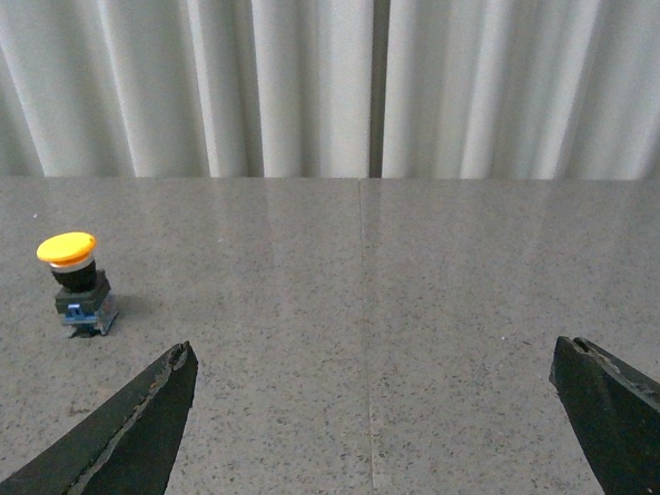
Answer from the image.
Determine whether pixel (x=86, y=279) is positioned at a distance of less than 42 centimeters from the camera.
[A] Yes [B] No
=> [A]
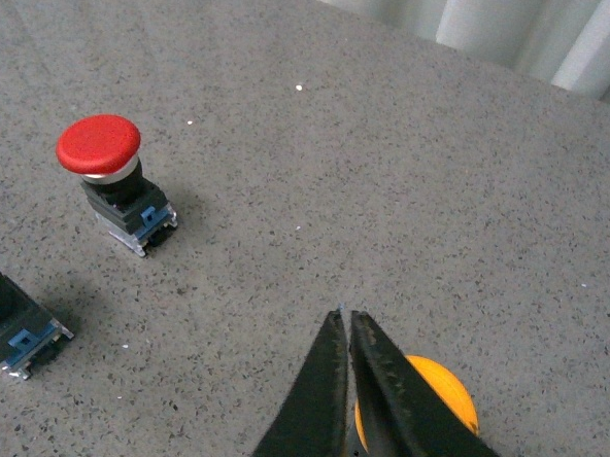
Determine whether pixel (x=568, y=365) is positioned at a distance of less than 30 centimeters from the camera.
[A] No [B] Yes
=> [B]
